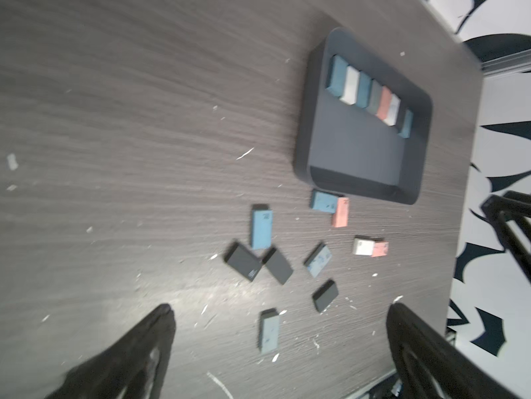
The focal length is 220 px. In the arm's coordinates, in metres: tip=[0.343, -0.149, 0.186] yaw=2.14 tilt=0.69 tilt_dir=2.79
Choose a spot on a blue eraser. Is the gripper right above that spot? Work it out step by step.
Blue eraser: pixel (263, 216)
Spot straight below the gripper: (189, 232)
Offset right in the image ≈ 0.084 m
Offset up in the image ≈ 0.009 m
Image right, in the arm's axes = (cos(yaw), sin(yaw)) = (cos(2.14), sin(2.14)) = (-0.539, 0.842)
Image up, in the arm's axes = (-sin(yaw), cos(yaw)) = (-0.842, -0.539)
Move = offset right × image right + offset up × image up = 0.084 × (-0.539, 0.842) + 0.009 × (-0.842, -0.539) = (-0.053, 0.066) m
Goal = tip + move = (0.343, -0.149) + (-0.053, 0.066) = (0.290, -0.083) m
Length of the move = √((-0.053)² + 0.066²) = 0.085 m
Lined up (within 0.02 m)? 0.085 ≥ 0.02, so no
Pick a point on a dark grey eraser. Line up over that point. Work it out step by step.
Dark grey eraser: pixel (327, 293)
Spot straight below the gripper: (189, 232)
Offset right in the image ≈ 0.200 m
Offset up in the image ≈ -0.116 m
Image right, in the arm's axes = (cos(yaw), sin(yaw)) = (cos(2.14), sin(2.14)) = (-0.539, 0.842)
Image up, in the arm's axes = (-sin(yaw), cos(yaw)) = (-0.842, -0.539)
Move = offset right × image right + offset up × image up = 0.200 × (-0.539, 0.842) + (-0.116) × (-0.842, -0.539) = (-0.010, 0.231) m
Goal = tip + move = (0.343, -0.149) + (-0.010, 0.231) = (0.333, 0.082) m
Length of the move = √((-0.010)² + 0.231²) = 0.231 m
Lined up before the move (within 0.02 m)? 0.231 ≥ 0.02, so no
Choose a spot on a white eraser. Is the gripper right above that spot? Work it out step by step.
White eraser: pixel (349, 97)
Spot straight below the gripper: (189, 232)
Offset right in the image ≈ 0.227 m
Offset up in the image ≈ 0.163 m
Image right, in the arm's axes = (cos(yaw), sin(yaw)) = (cos(2.14), sin(2.14)) = (-0.539, 0.842)
Image up, in the arm's axes = (-sin(yaw), cos(yaw)) = (-0.842, -0.539)
Move = offset right × image right + offset up × image up = 0.227 × (-0.539, 0.842) + 0.163 × (-0.842, -0.539) = (-0.260, 0.103) m
Goal = tip + move = (0.343, -0.149) + (-0.260, 0.103) = (0.083, -0.046) m
Length of the move = √((-0.260)² + 0.103²) = 0.280 m
Lined up (within 0.02 m)? 0.280 ≥ 0.02, so no
